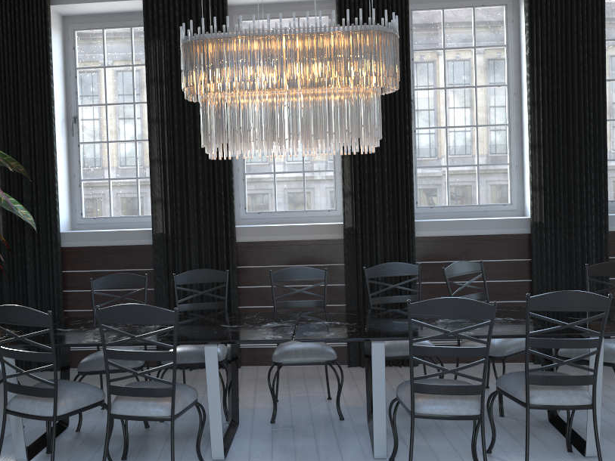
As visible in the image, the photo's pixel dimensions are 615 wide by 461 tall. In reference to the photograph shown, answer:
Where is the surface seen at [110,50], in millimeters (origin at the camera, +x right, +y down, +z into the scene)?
(-1822, -1665, 6097)

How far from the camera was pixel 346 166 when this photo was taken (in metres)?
5.62

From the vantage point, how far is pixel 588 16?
544cm

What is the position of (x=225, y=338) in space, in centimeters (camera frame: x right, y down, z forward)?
(-44, 58, 357)

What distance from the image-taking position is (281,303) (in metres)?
4.70

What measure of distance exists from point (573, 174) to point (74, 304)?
14.4ft

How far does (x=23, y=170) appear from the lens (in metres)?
5.43

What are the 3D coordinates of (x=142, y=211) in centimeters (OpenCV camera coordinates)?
(-153, -17, 615)

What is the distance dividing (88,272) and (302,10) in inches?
118

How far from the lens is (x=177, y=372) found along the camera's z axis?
5675mm

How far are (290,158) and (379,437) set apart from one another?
304 cm

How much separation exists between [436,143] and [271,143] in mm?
2616

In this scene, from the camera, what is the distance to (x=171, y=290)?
5.71m

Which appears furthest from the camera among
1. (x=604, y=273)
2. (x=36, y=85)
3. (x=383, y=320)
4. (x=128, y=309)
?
(x=36, y=85)

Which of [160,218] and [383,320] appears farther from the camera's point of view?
[160,218]

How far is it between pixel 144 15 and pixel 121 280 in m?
2.37

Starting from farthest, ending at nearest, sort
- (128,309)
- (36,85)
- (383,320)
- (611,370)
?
(36,85) > (611,370) > (383,320) > (128,309)

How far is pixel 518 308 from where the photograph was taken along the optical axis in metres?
4.25

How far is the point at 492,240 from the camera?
5.64 m

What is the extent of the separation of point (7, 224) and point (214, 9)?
2.59 metres

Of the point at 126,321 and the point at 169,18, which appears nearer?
the point at 126,321

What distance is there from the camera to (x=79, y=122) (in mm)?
6123

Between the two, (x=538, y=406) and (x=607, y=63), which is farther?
(x=607, y=63)
